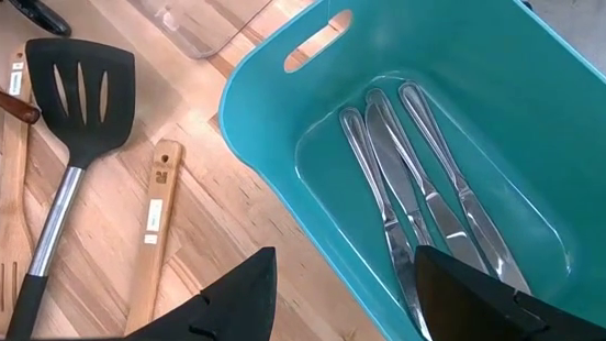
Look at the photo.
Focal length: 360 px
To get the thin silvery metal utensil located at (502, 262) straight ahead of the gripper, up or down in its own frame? Down.
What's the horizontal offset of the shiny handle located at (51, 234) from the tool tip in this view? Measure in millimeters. Left 265 millimeters.
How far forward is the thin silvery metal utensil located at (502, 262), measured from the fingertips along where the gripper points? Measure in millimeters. 158 millimeters.
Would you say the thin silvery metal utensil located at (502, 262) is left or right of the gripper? Right.
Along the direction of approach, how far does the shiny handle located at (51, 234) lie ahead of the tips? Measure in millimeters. 204 millimeters.
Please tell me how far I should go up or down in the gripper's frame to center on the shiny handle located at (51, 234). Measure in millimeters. Down 93 millimeters.
